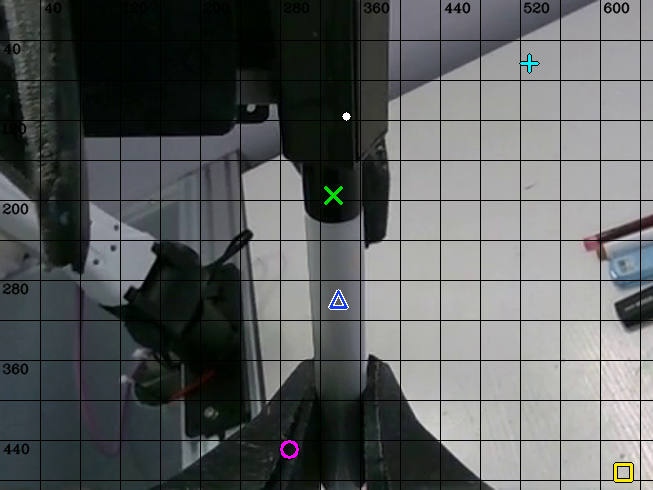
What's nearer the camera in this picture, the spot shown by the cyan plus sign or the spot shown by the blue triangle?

It looks like the spot shown by the blue triangle is nearer.

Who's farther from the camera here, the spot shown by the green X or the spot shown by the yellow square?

The spot shown by the yellow square is the farther one.

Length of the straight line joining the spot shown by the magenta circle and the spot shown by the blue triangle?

Just about 0.9 inches.

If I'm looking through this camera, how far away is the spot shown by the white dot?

Depth: 3.3 inches.

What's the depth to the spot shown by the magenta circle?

Looks like 3.6 inches.

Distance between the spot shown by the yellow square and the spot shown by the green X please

17.4 inches

